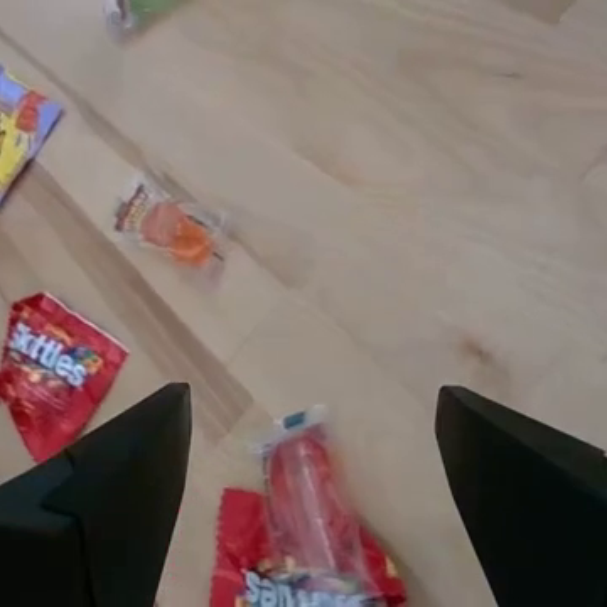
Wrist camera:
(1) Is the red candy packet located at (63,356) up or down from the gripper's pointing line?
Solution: Shift down.
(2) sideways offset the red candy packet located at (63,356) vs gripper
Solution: 112 millimeters left, roughly.
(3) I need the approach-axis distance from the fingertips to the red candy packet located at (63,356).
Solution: Roughly 154 millimeters ahead of the tips.
